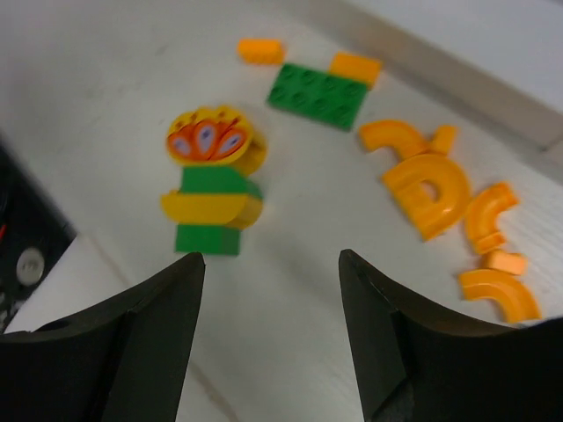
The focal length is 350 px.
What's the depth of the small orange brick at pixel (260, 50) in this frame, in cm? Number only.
24.3

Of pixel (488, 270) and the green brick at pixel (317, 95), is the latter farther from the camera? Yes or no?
yes

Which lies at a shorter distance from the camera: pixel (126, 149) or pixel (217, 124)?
pixel (217, 124)

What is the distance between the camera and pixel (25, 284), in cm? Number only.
28.9

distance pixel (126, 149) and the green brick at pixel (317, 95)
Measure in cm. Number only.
16.4

